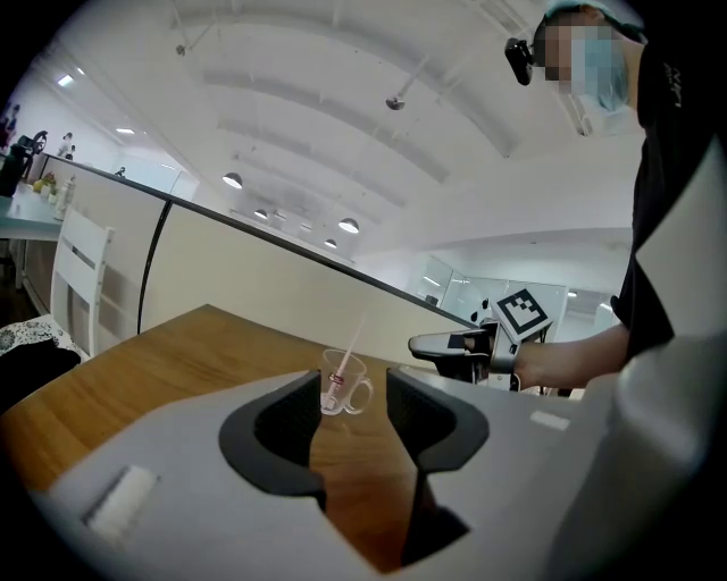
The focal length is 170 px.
Say the depth of the cup near (343, 385).
Answer: 0.8 feet
Say the depth of point (241, 252).
Answer: 1.5 feet
Say the depth of point (384, 137).
Answer: 8.2 feet
Say the depth of point (454, 295).
Answer: 13.9 feet
